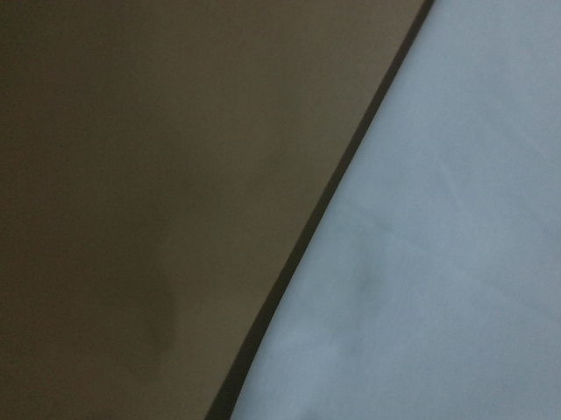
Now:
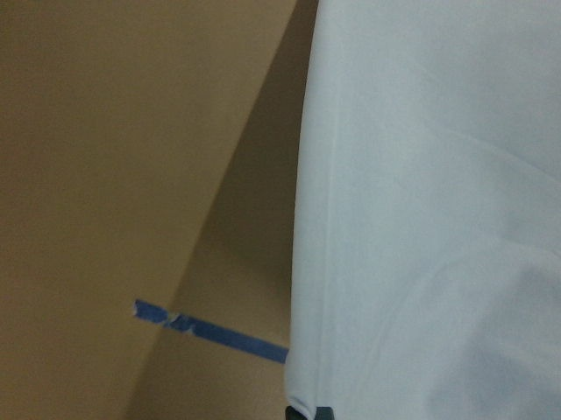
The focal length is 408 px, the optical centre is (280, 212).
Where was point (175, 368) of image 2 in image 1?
out of view
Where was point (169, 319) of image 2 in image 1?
out of view
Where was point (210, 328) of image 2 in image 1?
out of view
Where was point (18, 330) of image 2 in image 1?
out of view
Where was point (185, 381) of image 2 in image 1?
out of view
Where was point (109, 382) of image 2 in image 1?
out of view
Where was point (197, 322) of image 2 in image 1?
out of view
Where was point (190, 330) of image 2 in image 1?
out of view
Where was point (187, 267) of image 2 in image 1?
out of view
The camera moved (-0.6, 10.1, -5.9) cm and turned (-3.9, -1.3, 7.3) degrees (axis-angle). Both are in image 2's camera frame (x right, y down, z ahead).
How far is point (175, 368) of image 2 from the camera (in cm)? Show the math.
Same point in image 1: out of view, so can't triangulate
Depth ~ 23.9 cm
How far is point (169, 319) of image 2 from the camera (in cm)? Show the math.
Same point in image 1: out of view, so can't triangulate
Depth ~ 23.8 cm
